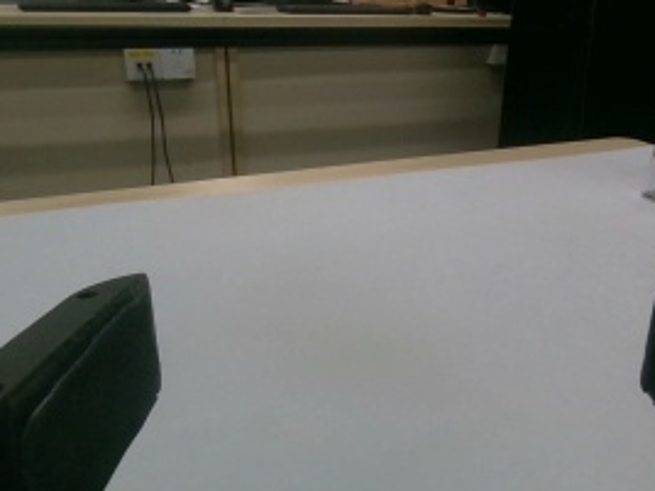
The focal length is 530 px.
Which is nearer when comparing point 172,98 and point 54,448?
point 54,448

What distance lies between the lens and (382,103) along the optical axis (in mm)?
1723

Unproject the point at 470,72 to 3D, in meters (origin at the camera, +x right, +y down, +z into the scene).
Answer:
(0.492, -0.594, 1.815)

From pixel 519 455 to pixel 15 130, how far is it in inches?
56.37

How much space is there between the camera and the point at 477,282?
0.322m

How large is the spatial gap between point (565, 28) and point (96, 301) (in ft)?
4.754

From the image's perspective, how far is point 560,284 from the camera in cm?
31.9

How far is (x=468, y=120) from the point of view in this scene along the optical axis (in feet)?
6.260

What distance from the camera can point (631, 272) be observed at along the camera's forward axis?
1.101 feet

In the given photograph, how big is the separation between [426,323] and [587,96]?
1.203 metres

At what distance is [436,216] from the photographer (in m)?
0.406

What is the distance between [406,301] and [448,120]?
5.530ft

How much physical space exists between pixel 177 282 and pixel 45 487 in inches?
10.23

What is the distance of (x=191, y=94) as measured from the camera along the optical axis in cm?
145.9

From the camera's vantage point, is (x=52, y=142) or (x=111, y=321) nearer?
(x=111, y=321)

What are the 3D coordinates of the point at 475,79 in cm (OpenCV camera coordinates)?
(51.6, -57.7, 184.0)

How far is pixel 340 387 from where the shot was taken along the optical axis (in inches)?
9.35

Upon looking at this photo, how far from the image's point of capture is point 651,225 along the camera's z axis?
39.9 cm

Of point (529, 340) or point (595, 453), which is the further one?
point (529, 340)

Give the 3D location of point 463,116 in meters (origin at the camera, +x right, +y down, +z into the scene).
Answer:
(0.485, -0.460, 1.886)

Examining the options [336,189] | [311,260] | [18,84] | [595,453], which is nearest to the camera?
[595,453]

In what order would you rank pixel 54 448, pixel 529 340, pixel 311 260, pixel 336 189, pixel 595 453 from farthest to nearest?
1. pixel 336 189
2. pixel 311 260
3. pixel 529 340
4. pixel 595 453
5. pixel 54 448

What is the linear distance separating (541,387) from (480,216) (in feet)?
0.634
